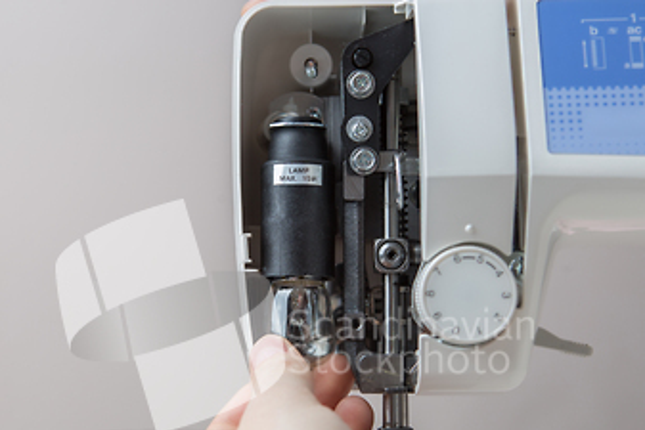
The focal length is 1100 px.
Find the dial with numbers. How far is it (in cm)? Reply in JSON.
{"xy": [466, 295], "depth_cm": 34.0}
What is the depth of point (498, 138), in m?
0.335
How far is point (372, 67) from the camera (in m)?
0.351
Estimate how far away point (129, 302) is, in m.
0.371
